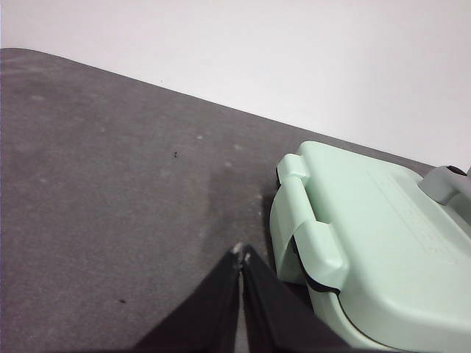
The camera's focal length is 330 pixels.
Question: If the gripper were to line up with the small mint-green steamer seen at (380, 253), would it shift left or right?
Answer: right

Question: What's the approach distance from the fingertips to the small mint-green steamer seen at (380, 253), in cm? No need to be exact. Digits only.
Answer: 10

